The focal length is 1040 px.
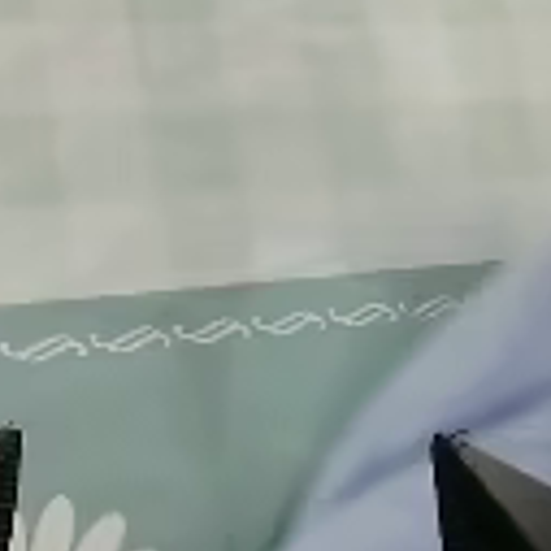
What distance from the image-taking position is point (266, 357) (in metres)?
0.428

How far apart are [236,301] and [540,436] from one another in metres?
0.154

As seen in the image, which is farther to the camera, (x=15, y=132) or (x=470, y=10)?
(x=470, y=10)

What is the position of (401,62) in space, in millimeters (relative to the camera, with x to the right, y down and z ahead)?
(59, -99, 492)

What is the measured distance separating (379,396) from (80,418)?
129 millimetres

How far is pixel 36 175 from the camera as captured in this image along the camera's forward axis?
0.410 meters

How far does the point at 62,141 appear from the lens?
41.8 cm

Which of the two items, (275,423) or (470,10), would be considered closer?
(275,423)

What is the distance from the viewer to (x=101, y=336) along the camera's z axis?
40.4 centimetres

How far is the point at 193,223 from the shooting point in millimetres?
431

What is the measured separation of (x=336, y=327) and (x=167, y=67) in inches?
5.20

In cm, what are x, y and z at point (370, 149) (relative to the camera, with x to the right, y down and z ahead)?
(4.3, -5.7, 47.3)

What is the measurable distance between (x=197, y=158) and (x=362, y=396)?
0.401 ft

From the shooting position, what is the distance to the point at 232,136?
448 mm

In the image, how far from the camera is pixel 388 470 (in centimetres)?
43.6

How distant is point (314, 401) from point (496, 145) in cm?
16.0

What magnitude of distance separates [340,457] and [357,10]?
20.8 cm

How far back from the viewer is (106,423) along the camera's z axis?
15.59 inches

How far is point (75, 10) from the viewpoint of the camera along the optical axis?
17.11 inches

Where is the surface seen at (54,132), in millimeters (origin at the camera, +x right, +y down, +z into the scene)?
(-89, -58, 418)
